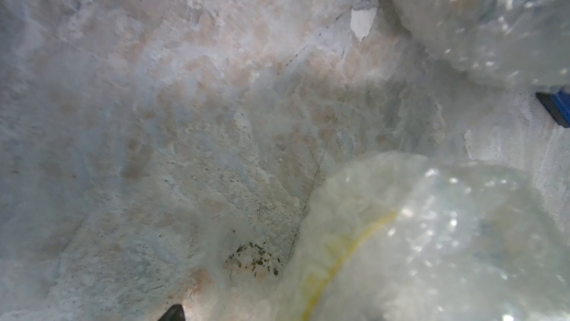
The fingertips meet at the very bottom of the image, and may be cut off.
<question>How big is the gap between the gripper tips and the bubble wrap at (507, 41)? Answer in centimeters. Number only.</question>
<answer>13</answer>
